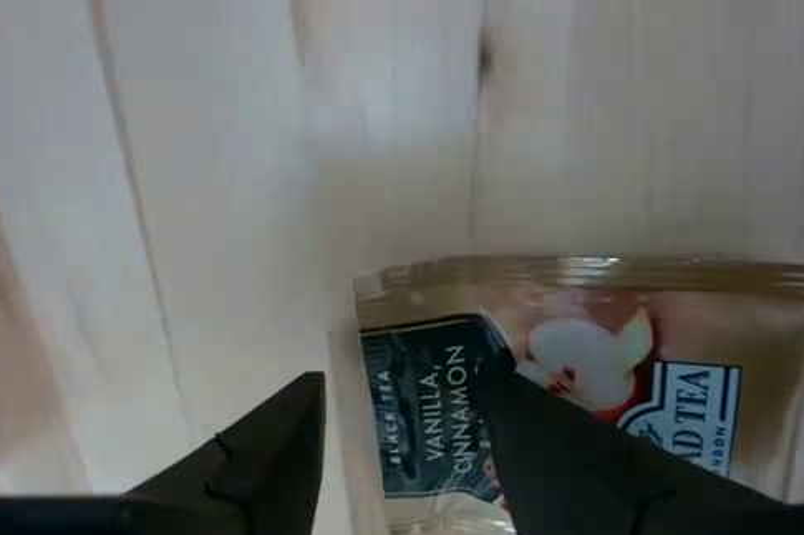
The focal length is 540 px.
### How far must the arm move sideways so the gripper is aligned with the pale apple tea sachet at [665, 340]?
4 centimetres right, roughly.

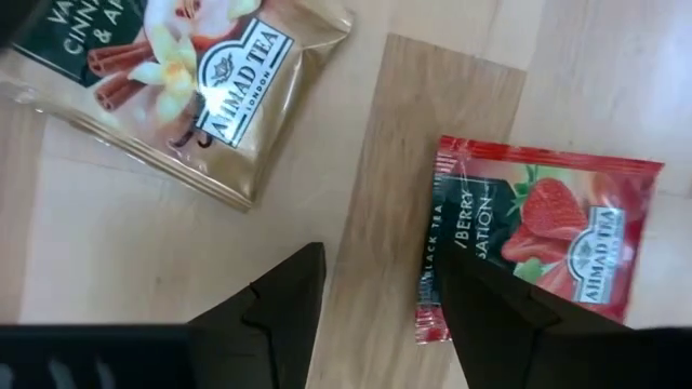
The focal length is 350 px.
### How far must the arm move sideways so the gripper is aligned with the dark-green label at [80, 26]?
7 centimetres left, roughly.

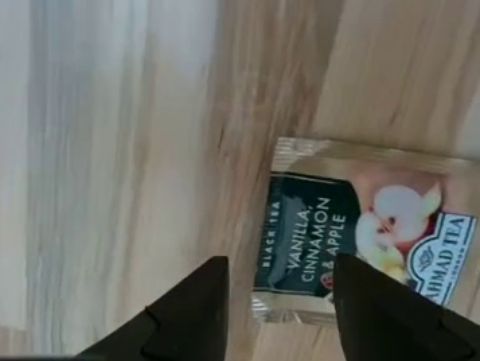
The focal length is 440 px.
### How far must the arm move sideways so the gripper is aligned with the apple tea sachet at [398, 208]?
4 centimetres right, roughly.

